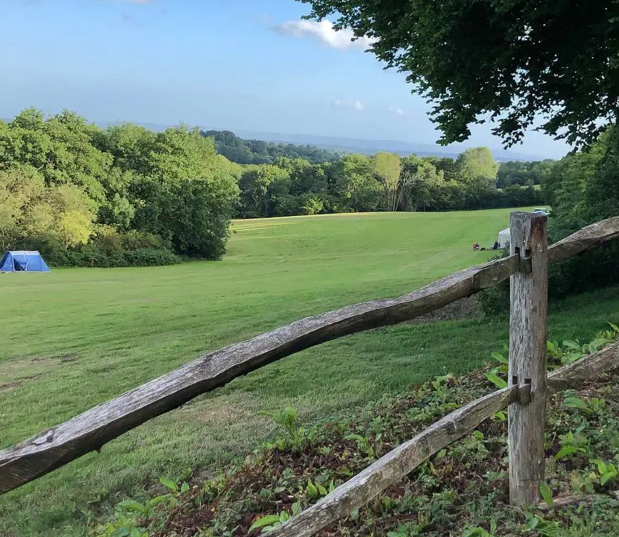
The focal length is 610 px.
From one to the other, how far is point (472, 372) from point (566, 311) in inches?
168

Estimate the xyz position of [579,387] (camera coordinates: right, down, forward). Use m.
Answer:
(2.20, 0.96, 5.00)

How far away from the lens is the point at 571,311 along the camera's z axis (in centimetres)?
984

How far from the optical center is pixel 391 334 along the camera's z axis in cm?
1073

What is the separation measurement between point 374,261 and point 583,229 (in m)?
37.5

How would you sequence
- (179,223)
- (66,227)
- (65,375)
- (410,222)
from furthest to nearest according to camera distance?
(410,222), (179,223), (66,227), (65,375)

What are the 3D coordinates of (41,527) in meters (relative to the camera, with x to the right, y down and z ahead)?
(-2.08, 2.00, 4.90)

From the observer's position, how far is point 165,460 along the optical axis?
572cm

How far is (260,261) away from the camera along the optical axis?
168 feet

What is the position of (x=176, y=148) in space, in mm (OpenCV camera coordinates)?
(-13837, -12547, 62609)

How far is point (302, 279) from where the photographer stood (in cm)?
2910

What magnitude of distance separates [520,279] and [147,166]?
6162cm

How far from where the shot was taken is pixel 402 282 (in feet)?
77.1

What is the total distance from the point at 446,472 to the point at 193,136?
233 ft

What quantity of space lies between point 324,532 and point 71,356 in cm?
1030

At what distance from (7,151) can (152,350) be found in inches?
1906

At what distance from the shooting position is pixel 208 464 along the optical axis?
17.8 feet

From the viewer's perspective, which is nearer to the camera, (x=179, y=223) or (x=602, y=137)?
(x=602, y=137)

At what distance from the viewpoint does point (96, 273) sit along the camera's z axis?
4214 centimetres

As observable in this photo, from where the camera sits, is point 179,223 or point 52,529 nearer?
point 52,529

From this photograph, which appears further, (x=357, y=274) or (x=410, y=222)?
(x=410, y=222)

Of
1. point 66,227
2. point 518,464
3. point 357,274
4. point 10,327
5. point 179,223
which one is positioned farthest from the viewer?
point 179,223

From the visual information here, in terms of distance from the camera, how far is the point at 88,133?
6096 cm
